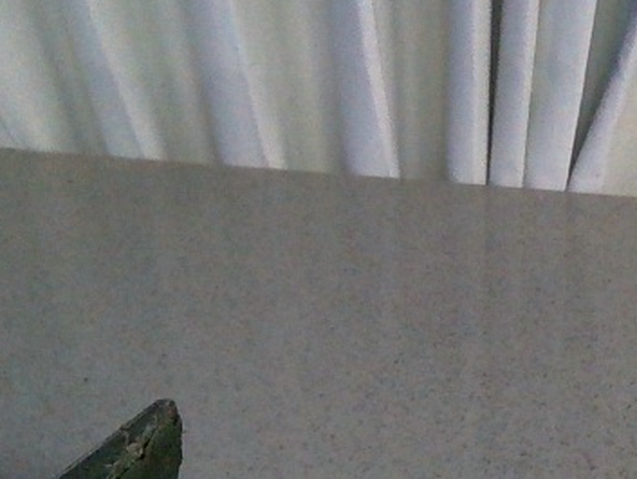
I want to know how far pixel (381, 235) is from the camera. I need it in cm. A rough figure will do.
62 cm
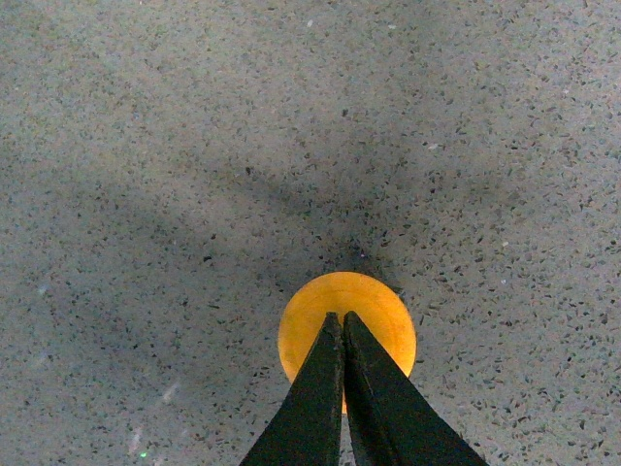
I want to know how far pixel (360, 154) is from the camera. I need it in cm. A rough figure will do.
18 cm
